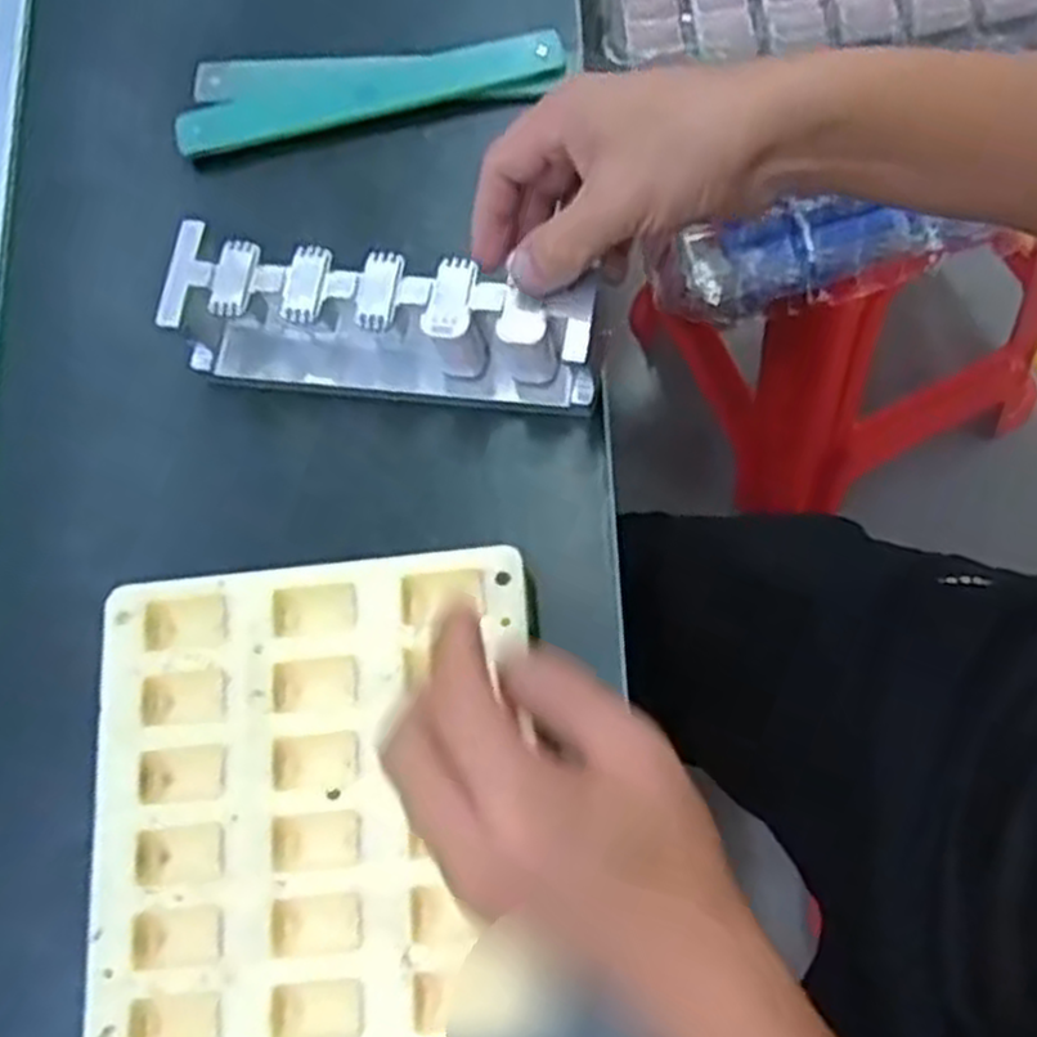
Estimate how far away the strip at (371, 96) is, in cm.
48.8
